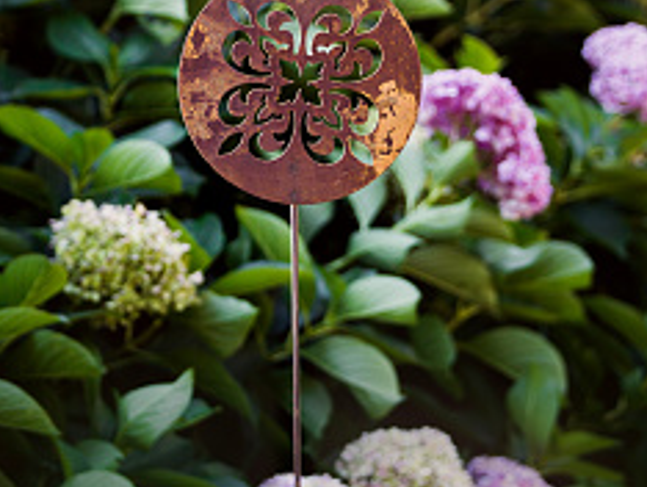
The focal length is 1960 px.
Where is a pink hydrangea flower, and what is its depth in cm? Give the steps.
Position in the image: (493, 136)
Edge pixels: (443, 70), (543, 208)
Apparent size = √((543 - 443)² + (208 - 70)²) = 170 px
True size ≈ 16.3 cm
Distance = focal length × true size / apparent size = 1960 × 16.3 / 170 = 187.9 cm
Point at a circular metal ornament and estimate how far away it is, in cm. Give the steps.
Position in the image: (299, 81)
Edge pixels: (197, 17), (402, 148)
Apparent size = √((402 - 197)² + (148 - 17)²) = 243 px
True size ≈ 19.7 cm
Distance = focal length × true size / apparent size = 1960 × 19.7 / 243 = 158.9 cm
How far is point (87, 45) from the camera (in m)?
1.891
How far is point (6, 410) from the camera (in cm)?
160.1
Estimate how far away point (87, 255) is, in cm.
167.6
